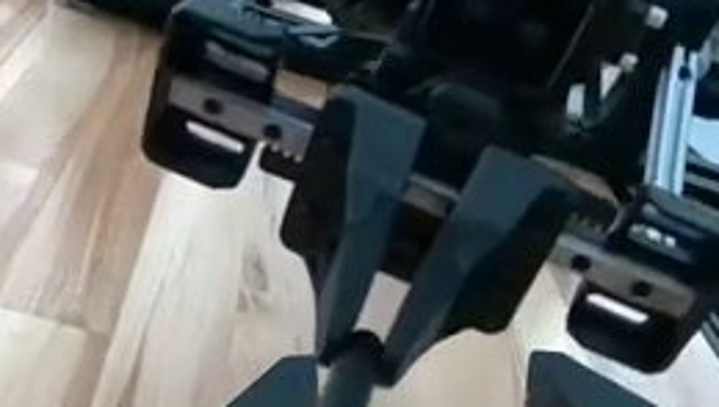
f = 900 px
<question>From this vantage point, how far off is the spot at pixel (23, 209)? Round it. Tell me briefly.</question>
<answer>38 centimeters from the camera.</answer>
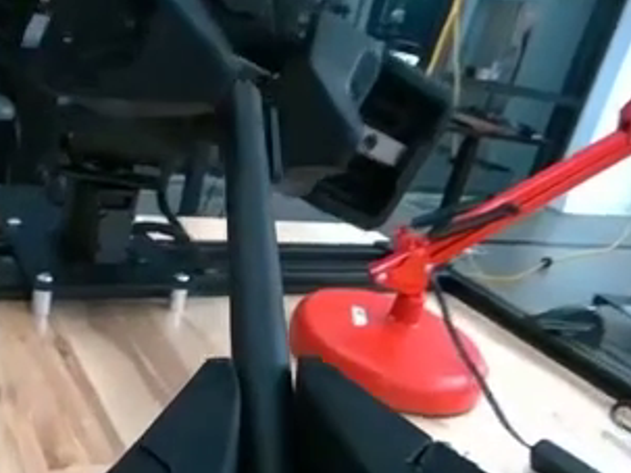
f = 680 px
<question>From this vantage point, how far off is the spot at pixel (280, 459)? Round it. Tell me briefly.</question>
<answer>9 centimeters from the camera.</answer>
